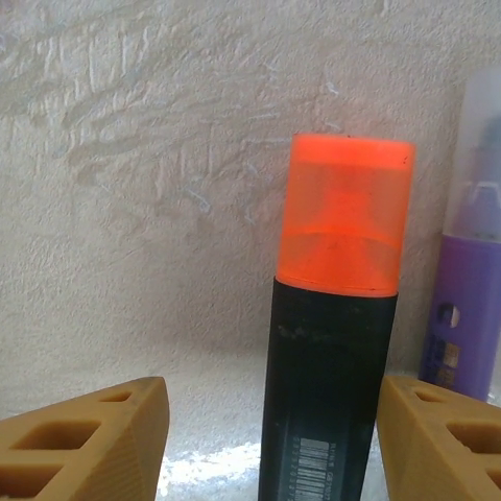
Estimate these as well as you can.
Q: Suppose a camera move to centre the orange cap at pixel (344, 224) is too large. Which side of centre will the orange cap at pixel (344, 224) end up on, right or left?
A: left
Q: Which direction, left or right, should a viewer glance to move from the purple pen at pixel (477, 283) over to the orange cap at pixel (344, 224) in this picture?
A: left
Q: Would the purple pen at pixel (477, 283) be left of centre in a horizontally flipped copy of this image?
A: yes
